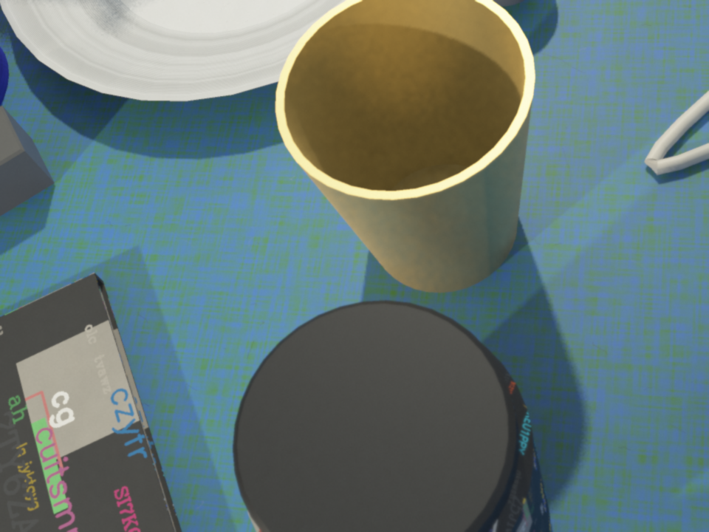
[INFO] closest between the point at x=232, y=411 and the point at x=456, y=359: the point at x=456, y=359
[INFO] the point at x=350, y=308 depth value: 30.6 centimeters
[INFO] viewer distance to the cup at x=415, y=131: 44.6 centimeters
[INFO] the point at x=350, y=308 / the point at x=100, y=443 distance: 17.6 centimeters
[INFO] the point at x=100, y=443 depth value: 43.4 centimeters
